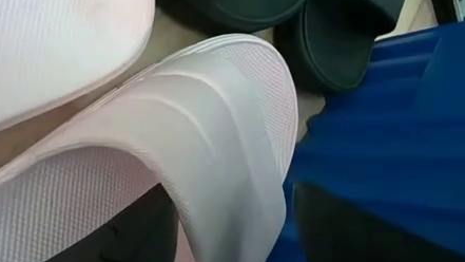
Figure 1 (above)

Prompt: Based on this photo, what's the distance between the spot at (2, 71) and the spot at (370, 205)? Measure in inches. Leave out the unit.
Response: 5.8

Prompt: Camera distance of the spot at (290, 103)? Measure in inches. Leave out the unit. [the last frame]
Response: 7.0

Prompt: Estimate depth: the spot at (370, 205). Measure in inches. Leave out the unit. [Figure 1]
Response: 6.1

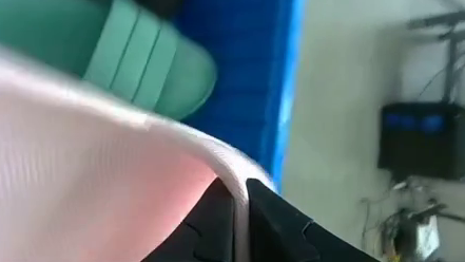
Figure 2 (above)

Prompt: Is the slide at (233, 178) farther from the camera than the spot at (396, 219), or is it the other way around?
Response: spot at (396, 219)

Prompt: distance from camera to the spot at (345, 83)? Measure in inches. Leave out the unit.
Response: 90.4

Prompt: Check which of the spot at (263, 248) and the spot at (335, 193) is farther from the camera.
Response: spot at (335, 193)

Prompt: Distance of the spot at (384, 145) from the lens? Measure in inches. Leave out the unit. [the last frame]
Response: 102.5

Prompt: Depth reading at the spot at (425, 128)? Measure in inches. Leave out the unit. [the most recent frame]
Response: 94.6

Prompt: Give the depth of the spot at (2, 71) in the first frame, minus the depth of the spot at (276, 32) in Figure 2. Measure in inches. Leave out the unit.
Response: -9.5

